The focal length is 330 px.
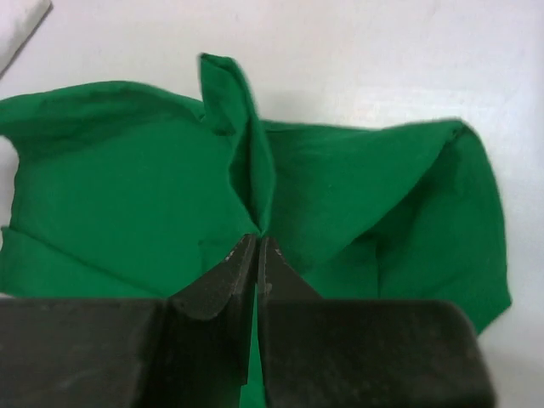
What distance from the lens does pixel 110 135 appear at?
386 mm

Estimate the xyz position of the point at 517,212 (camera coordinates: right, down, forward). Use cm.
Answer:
(15.9, 0.2, 21.4)

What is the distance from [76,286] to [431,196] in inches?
16.16

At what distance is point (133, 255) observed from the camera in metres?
0.374

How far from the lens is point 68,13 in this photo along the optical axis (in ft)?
1.553

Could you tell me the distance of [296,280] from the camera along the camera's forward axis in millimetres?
95

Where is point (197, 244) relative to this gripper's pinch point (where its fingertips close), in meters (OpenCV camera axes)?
(-0.068, 0.019, 0.182)

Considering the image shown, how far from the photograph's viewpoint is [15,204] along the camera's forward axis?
48.9 cm

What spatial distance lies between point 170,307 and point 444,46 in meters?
0.273

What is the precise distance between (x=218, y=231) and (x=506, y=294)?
0.231 metres

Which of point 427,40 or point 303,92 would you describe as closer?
point 427,40

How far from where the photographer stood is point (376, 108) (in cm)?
25.9

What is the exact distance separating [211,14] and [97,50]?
0.632 feet

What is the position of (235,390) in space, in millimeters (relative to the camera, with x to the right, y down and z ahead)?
(-9, 47, 86)

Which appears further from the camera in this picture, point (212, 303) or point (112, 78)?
point (112, 78)

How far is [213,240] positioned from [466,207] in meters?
0.212

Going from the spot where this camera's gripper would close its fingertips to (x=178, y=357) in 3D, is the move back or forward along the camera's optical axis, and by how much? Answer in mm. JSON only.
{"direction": "back", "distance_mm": 103}

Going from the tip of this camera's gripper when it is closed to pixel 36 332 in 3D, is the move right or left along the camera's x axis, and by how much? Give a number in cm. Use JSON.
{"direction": "left", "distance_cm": 1.7}

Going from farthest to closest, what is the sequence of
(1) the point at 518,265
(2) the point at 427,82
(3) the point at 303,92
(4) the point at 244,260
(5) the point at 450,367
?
1. (3) the point at 303,92
2. (2) the point at 427,82
3. (1) the point at 518,265
4. (4) the point at 244,260
5. (5) the point at 450,367

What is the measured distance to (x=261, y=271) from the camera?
10.4cm

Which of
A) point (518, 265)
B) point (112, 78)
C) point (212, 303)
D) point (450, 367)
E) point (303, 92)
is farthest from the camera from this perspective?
point (112, 78)

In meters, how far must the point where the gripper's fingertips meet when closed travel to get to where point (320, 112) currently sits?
0.171

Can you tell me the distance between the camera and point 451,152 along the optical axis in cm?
21.8

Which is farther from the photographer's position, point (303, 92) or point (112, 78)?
point (112, 78)

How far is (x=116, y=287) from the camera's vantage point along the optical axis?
14.86 inches

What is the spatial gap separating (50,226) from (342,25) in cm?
43.8

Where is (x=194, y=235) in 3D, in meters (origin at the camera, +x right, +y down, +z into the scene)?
(-0.078, 0.027, 0.335)
